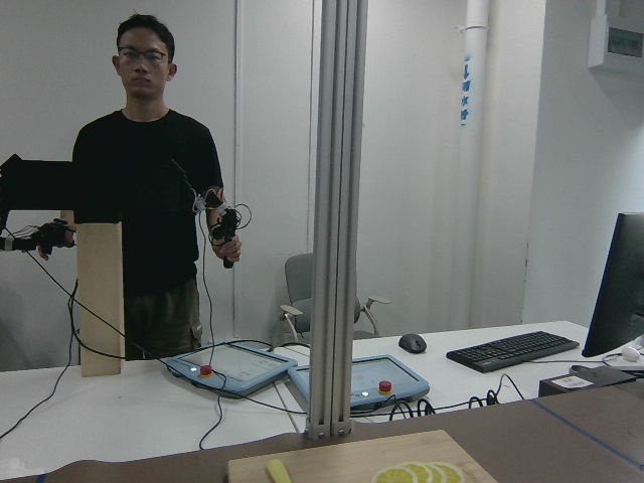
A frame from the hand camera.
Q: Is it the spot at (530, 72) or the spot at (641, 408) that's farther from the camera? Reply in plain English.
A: The spot at (530, 72) lies farther out.
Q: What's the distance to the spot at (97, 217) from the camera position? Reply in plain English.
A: 45.5 inches or so.
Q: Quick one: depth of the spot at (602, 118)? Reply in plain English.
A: Looks like 96.4 inches.
